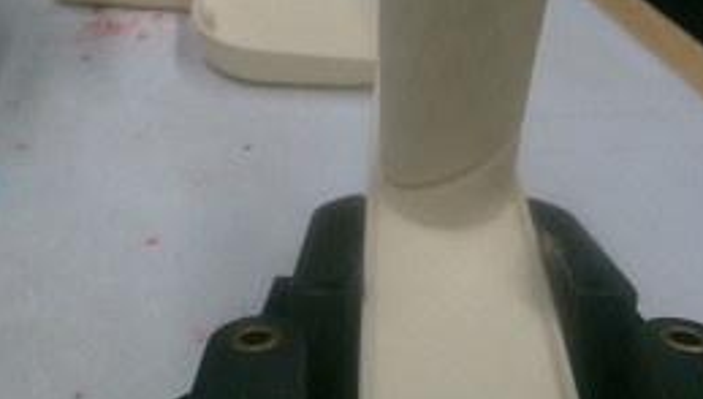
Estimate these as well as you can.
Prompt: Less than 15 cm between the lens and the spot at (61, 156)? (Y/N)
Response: N.

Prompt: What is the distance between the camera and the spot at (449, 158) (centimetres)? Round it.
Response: Roughly 10 cm.

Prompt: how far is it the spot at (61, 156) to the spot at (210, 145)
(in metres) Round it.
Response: ~0.06 m

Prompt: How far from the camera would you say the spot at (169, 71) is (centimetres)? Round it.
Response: About 29 cm.

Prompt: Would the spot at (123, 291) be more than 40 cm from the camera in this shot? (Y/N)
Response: N.

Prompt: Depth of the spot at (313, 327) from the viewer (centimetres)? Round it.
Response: I'd say 8 cm.

